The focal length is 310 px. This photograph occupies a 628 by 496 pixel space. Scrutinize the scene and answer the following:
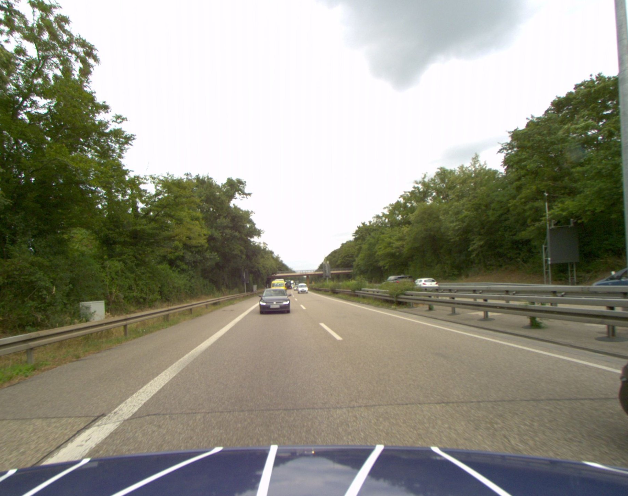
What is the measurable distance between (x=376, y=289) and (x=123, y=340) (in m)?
16.8

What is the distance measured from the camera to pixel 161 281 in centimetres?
2153

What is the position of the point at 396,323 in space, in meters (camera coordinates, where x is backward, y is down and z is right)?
(-10.29, 2.50, 2.59)

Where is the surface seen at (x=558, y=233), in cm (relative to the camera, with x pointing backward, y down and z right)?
(-2784, -88, 1899)

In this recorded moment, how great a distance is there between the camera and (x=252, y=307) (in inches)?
908

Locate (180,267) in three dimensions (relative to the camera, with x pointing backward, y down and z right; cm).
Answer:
(-2800, 187, -1263)

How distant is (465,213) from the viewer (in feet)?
140

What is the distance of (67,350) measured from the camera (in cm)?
746

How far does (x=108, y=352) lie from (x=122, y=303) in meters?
10.2

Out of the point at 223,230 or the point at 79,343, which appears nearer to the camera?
the point at 79,343

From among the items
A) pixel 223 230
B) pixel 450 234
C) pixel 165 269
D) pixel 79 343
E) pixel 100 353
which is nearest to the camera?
pixel 100 353

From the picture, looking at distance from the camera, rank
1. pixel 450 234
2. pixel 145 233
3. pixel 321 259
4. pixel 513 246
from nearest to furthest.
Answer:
1. pixel 145 233
2. pixel 513 246
3. pixel 450 234
4. pixel 321 259

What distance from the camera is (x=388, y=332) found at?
28.3 feet

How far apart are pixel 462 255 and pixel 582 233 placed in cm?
1835

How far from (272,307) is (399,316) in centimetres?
700

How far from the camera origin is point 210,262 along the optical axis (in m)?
35.2

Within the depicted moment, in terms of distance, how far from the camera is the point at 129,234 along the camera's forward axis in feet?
64.2

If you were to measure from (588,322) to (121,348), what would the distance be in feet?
31.1

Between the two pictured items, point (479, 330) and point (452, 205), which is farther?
point (452, 205)

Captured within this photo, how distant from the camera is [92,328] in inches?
292

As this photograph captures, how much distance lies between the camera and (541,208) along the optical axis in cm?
2983

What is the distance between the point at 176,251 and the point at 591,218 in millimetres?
32896
